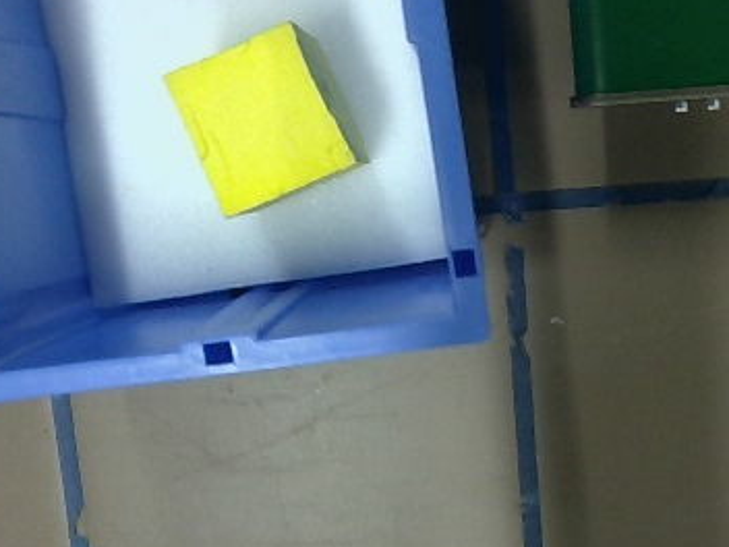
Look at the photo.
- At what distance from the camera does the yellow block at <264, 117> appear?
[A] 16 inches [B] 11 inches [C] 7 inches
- A
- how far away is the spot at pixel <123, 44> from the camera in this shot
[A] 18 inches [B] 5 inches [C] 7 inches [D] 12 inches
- A
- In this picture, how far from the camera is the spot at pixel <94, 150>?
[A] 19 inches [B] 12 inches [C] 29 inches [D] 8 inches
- A
